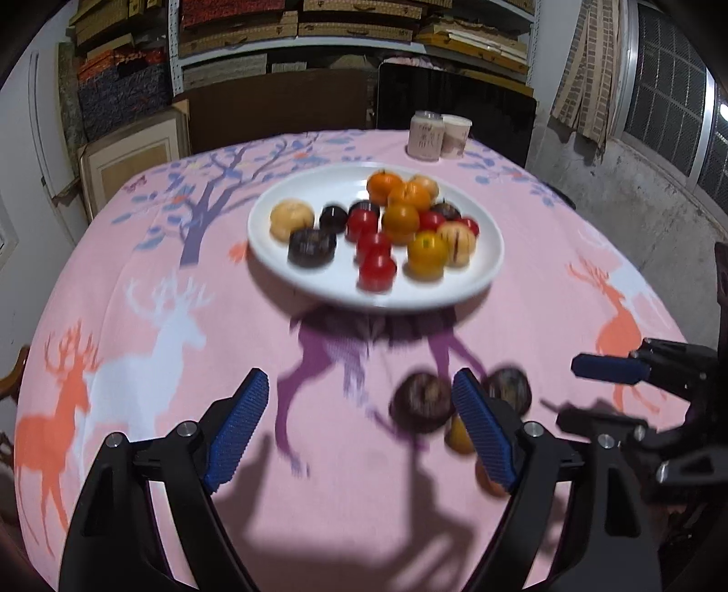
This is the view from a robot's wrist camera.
Measure how far the spot at pixel <168, 160> and the white plate at <318, 181> are from each other. No need to be exact. Write numbers in words. -> one hundred ten centimetres
What is the range offset of the spot at pixel <227, 145> behind the spot at pixel <235, 428>? No need to be exact. Write numbers in words. -> ninety-five centimetres
In this picture, how far from the camera is the white plate at <318, 181>? No need to be exact. Write numbers in words. -> thirty-three centimetres
Give the depth of the spot at pixel <403, 223> relative to the camera. No need to be exact. Write numbers in words. -> twenty-six centimetres
